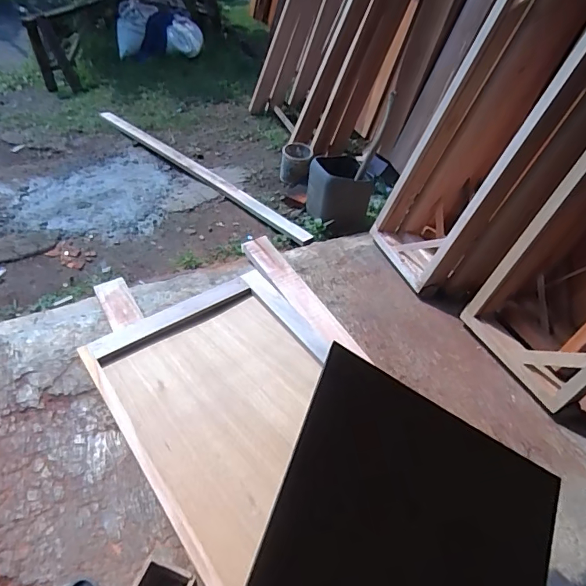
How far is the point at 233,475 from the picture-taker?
131.6cm

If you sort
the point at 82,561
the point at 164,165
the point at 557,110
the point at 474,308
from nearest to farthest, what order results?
the point at 82,561, the point at 557,110, the point at 474,308, the point at 164,165

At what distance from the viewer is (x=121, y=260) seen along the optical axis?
2099 mm

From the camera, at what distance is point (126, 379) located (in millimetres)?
1483

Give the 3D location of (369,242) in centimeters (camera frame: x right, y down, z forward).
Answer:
(36.7, -24.7, 220.4)

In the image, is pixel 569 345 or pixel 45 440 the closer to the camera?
pixel 45 440

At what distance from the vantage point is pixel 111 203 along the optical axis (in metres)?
2.408

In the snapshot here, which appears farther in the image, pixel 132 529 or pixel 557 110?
pixel 557 110

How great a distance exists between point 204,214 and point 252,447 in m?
1.412

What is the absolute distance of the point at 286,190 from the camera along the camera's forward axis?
2.644 m

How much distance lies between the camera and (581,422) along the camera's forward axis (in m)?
1.607

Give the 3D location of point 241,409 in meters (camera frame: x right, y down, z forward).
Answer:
(-0.167, 0.375, 1.476)

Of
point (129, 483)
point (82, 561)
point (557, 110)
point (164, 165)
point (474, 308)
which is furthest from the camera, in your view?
point (164, 165)

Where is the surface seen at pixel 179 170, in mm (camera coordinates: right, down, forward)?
(-693, -753, 2749)

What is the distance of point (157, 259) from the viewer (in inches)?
83.74

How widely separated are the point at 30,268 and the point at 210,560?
147.6 cm

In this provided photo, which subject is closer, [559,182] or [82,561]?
[82,561]

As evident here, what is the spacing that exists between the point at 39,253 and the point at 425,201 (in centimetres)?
180.3

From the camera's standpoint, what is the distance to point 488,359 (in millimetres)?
1766

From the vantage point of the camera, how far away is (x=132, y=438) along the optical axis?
54.34 inches

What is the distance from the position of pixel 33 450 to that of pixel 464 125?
6.597ft

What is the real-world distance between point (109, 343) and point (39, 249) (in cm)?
82.2

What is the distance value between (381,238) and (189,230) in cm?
96.1
